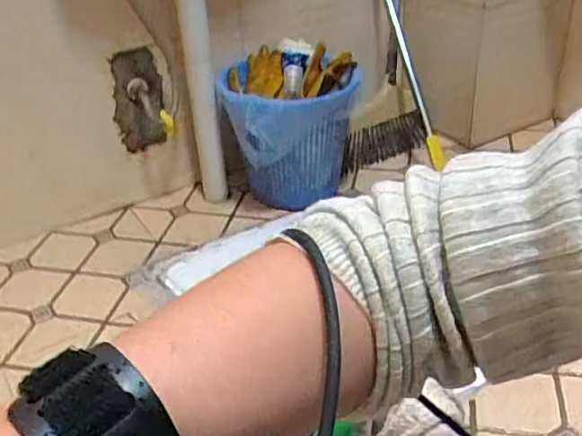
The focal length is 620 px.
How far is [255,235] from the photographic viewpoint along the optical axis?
3.536 ft

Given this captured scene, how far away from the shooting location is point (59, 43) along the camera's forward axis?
102.6 centimetres

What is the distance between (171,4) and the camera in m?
1.008

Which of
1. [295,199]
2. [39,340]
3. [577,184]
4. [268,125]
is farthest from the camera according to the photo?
[295,199]

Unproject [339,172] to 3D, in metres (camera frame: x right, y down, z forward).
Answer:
(0.096, -0.090, 1.229)

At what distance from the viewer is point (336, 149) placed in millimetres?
1145

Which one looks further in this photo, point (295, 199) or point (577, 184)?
point (295, 199)

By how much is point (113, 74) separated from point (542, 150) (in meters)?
0.961

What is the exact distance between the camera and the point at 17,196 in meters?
1.130

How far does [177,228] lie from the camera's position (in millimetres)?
1148

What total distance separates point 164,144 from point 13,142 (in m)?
0.263

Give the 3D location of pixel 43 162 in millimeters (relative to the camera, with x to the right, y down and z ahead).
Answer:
(-446, -100, 1114)

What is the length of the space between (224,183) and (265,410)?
3.276 ft

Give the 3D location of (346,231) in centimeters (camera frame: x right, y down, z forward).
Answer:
(2.2, 0.6, 24.7)

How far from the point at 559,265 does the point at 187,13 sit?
0.889 meters

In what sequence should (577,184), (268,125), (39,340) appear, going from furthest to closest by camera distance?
1. (268,125)
2. (39,340)
3. (577,184)

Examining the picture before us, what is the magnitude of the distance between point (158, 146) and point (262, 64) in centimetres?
25.8

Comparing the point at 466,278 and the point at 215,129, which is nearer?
the point at 466,278

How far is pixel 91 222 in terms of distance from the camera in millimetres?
1113

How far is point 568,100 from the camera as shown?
1.405 metres

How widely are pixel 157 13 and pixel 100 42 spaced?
0.130m

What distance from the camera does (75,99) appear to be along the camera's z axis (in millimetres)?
1076

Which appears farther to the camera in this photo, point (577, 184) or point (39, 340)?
point (39, 340)
